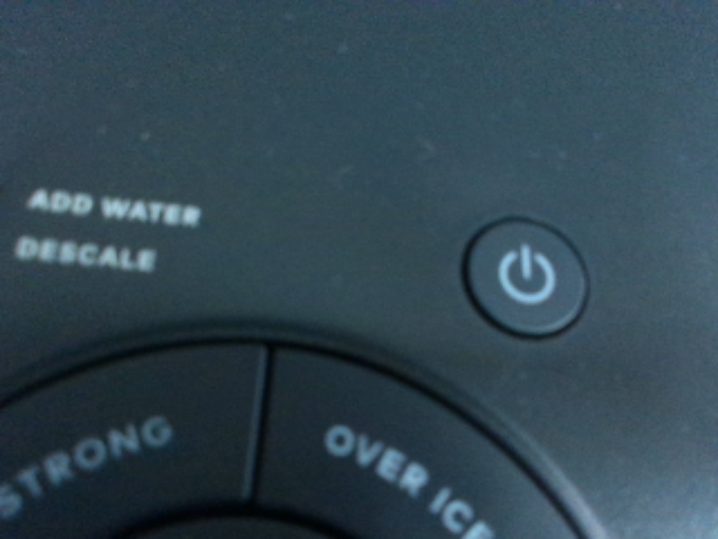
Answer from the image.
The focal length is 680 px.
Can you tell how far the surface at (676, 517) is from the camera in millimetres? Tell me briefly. Depth: 60 mm.
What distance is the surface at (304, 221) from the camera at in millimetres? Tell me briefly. Depth: 65 mm.
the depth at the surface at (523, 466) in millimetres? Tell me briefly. Estimated at 59 mm.
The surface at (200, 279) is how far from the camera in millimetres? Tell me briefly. Approximately 62 mm.
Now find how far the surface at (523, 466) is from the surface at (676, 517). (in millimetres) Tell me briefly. Looks like 14 mm.
